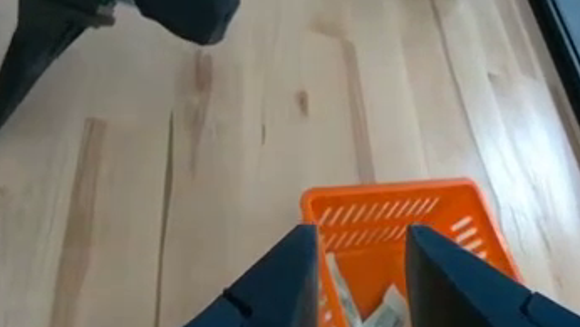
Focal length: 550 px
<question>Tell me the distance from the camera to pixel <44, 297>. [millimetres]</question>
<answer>240</answer>
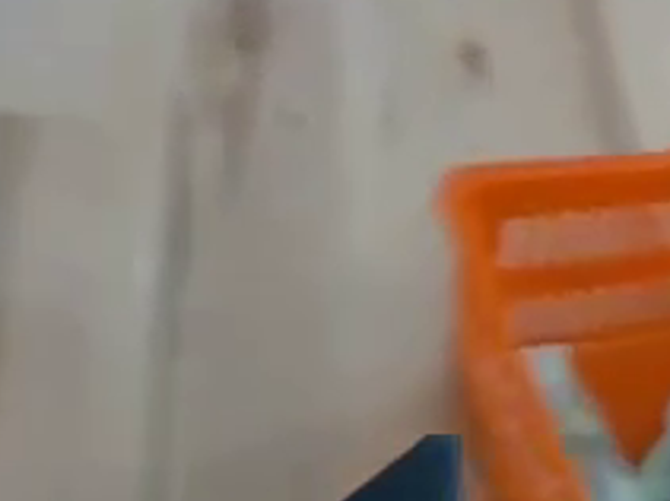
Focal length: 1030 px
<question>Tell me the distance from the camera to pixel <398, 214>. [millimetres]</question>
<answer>273</answer>
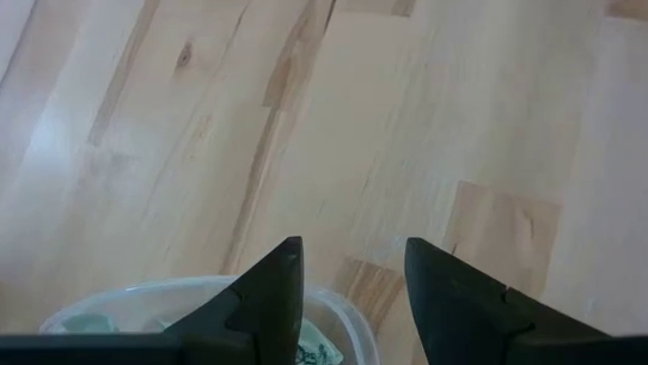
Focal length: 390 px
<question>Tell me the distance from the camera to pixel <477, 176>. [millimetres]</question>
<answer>178</answer>
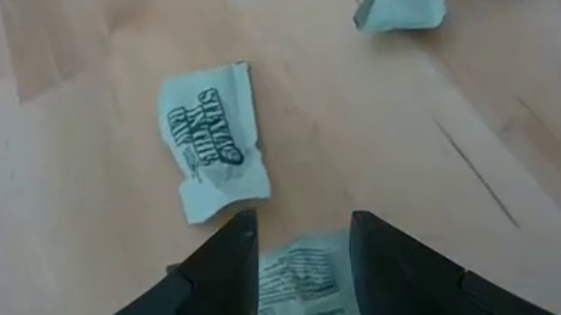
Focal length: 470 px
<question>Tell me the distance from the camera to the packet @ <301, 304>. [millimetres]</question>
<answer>116</answer>
